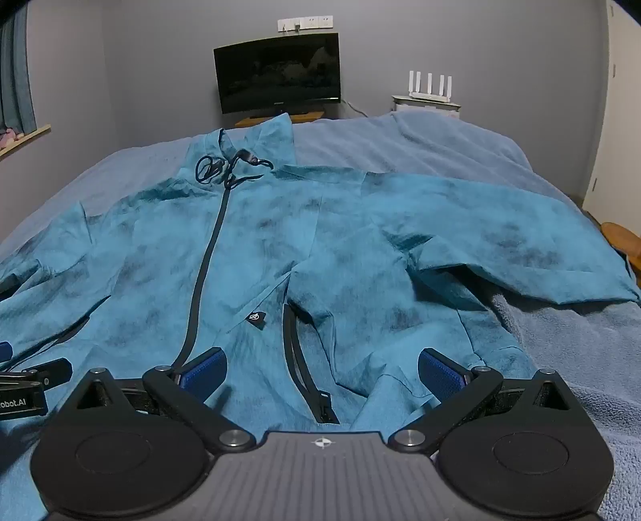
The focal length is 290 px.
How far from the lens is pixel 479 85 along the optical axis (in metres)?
1.647

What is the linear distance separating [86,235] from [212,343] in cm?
40.1

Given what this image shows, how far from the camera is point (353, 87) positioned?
5.988 ft

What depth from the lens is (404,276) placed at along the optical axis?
1.285ft

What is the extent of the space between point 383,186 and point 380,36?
1.794m

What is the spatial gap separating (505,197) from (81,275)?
32.40 inches

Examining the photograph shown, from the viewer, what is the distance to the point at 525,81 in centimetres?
152.3

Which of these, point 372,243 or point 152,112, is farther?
point 152,112

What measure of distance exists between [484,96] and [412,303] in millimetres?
2224

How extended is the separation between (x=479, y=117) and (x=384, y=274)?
2.176 metres

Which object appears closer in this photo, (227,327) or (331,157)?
(227,327)

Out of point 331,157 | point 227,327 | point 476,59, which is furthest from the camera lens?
point 476,59

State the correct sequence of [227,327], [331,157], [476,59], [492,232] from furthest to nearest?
1. [476,59]
2. [331,157]
3. [492,232]
4. [227,327]

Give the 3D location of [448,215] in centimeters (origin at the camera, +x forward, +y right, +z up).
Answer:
(51.4, 23.2, 12.5)

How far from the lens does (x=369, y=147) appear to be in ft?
2.674

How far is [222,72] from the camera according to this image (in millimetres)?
1662

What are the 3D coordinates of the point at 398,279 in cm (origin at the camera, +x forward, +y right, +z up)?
(38.7, 9.9, 0.5)

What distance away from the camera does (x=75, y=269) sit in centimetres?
39.2

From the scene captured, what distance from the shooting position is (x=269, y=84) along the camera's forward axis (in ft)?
5.640

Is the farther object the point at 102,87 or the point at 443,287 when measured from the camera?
the point at 102,87

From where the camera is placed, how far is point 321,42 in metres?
1.500

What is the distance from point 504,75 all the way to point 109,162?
255.9 cm

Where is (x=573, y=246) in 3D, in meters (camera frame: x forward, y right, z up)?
(0.410, 0.458, 0.067)
